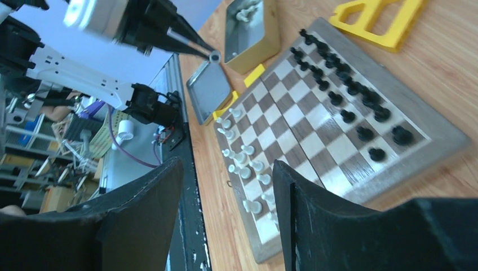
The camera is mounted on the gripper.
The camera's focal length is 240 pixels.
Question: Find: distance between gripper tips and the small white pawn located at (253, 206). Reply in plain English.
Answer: 22.8 cm away.

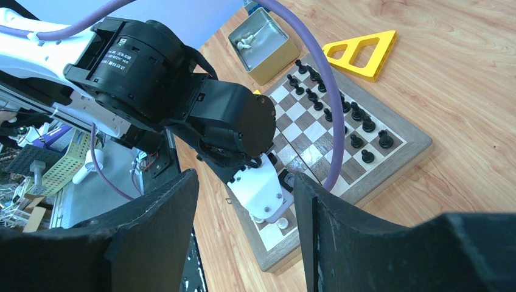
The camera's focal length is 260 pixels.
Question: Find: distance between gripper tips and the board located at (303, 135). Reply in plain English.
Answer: 29.7 cm away.

